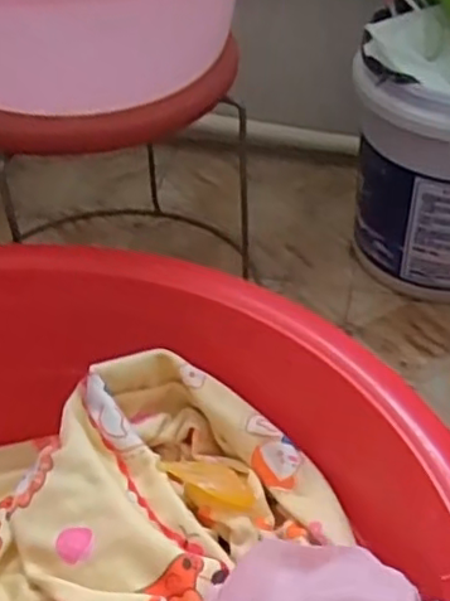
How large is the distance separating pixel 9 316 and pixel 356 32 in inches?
24.11

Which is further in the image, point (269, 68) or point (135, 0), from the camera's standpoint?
point (269, 68)

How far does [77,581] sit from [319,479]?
19.2cm

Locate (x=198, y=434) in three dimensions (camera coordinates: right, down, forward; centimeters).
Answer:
(-2.1, 10.8, 60.2)

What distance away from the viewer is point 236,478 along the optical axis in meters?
0.571

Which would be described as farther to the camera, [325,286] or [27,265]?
[325,286]

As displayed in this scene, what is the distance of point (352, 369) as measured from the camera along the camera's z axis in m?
0.541

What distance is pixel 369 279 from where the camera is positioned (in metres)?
0.948

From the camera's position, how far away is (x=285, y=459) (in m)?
0.566

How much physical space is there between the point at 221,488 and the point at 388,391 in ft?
0.457

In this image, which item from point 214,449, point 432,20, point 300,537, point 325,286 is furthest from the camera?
point 325,286

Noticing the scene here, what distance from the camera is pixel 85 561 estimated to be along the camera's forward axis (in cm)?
49.6

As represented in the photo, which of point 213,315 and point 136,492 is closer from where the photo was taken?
point 136,492

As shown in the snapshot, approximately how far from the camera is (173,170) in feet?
3.709

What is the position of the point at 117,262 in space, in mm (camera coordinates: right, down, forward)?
(-89, -30, 637)

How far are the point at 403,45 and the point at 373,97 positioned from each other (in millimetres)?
54

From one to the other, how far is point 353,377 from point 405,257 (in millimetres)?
384

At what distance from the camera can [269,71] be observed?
1067 mm

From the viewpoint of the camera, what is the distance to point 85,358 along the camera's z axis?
0.671m

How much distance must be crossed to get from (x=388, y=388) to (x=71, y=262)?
0.929 ft

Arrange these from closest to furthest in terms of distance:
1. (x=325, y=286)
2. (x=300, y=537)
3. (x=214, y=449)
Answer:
(x=300, y=537), (x=214, y=449), (x=325, y=286)

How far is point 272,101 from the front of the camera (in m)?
1.093

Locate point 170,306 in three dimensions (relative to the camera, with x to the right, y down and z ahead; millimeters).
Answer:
(-45, 6, 627)
